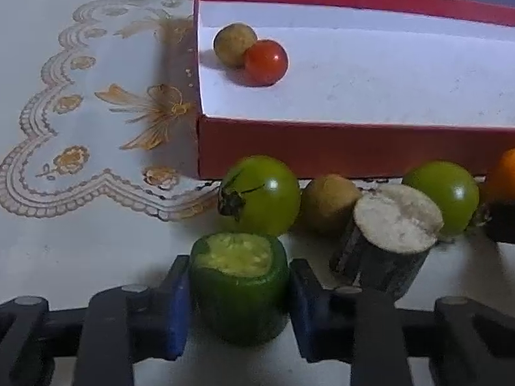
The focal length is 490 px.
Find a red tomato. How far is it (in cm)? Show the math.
Pixel: (265, 60)
Edge pixels: (265, 40), (265, 85)
Size in the image = 85 − 40 = 45 px
Physical size ≈ 2.7 cm
Depth = focal length × physical size ÷ size in the image = 490 × 2.7 ÷ 45 = 29.4 cm
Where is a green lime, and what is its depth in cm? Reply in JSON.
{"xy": [446, 183], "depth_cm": 18.7}
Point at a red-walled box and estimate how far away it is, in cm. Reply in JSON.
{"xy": [392, 83], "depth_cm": 30.7}
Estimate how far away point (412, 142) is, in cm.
21.5
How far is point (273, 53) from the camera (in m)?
0.28
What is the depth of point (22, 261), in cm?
17.3
